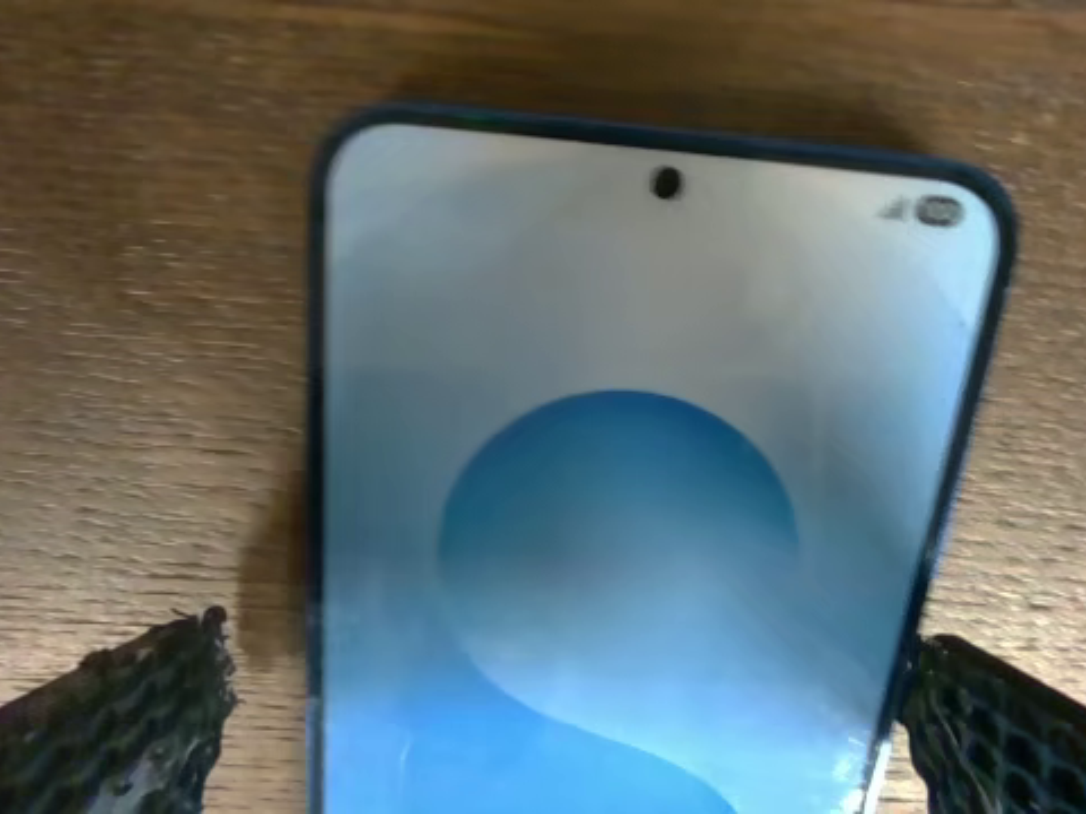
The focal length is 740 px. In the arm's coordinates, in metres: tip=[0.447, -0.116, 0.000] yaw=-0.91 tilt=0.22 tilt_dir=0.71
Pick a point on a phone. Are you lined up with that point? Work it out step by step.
Phone: pixel (654, 319)
Spot straight below the gripper: (571, 668)
Error right in the picture ≈ 0.009 m
Error up in the picture ≈ 0.045 m
Picture right, in the arm's axes = (cos(yaw), sin(yaw)) = (cos(-0.91), sin(-0.91)) = (0.614, -0.790)
Picture up, in the arm's axes = (-sin(yaw), cos(yaw)) = (0.790, 0.614)
Move = error right × picture right + error up × picture up = 0.009 × (0.614, -0.790) + 0.045 × (0.790, 0.614) = (0.041, 0.021) m
Goal = tip + move = (0.447, -0.116) + (0.041, 0.021) = (0.488, -0.095) m
Length of the move = √(0.041² + 0.021²) = 0.046 m
Lined up (within 0.02 m)? 0.046 ≥ 0.02, so no
